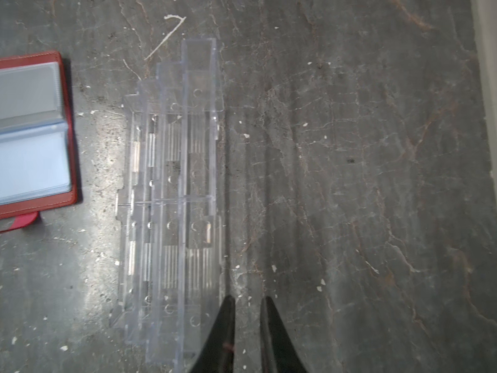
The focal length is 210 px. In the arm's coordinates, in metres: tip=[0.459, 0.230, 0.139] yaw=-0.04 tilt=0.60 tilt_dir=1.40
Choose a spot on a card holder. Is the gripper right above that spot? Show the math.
Card holder: pixel (67, 135)
Going straight down, the gripper lands at: (237, 253)
Offset right in the picture ~ -0.179 m
Offset up in the picture ~ 0.118 m
Picture right, in the arm's axes = (cos(yaw), sin(yaw)) = (cos(-0.04), sin(-0.04)) = (0.999, -0.040)
Picture up, in the arm's axes = (-sin(yaw), cos(yaw)) = (0.040, 0.999)
Move = offset right * picture right + offset up * picture up = -0.179 * (0.999, -0.040) + 0.118 * (0.040, 0.999) = (-0.174, 0.125) m
Goal = tip + move = (0.459, 0.230) + (-0.174, 0.125) = (0.285, 0.355) m
Length of the move = sqrt((-0.174)**2 + 0.125**2) = 0.214 m
Lined up (within 0.02 m)? 0.214 >= 0.02, so no
